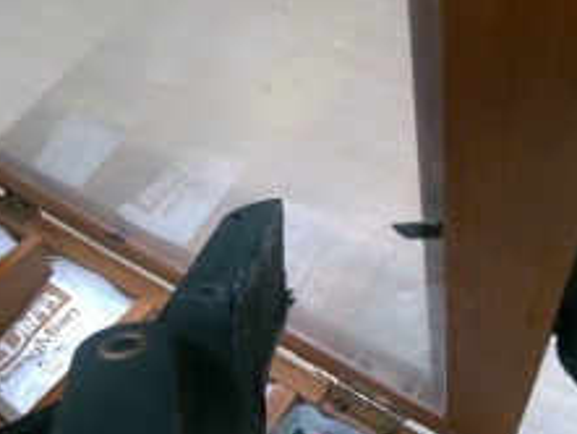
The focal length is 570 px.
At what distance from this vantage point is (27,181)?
24.6cm

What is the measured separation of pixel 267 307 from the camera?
0.088 meters

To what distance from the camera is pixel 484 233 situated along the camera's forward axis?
6.9 centimetres

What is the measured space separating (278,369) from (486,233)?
0.419 ft

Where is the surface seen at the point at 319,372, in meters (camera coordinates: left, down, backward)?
(-0.011, 0.049, -0.182)

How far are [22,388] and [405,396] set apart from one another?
0.138m

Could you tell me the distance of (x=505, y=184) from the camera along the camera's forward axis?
0.199 ft

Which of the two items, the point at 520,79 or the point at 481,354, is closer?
the point at 520,79

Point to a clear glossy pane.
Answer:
(204, 58)

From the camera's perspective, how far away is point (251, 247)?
0.085 metres

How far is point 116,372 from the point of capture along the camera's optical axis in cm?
6.4

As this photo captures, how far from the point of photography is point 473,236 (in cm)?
7.0

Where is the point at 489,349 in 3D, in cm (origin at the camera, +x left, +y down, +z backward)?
(-3.3, 2.2, -8.9)

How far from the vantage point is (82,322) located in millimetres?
230

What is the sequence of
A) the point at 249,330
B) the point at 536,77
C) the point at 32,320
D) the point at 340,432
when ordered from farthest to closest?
the point at 32,320 > the point at 340,432 > the point at 249,330 > the point at 536,77

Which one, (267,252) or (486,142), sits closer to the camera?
(486,142)

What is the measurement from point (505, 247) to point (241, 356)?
3.7 cm

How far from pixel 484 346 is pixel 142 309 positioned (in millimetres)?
146
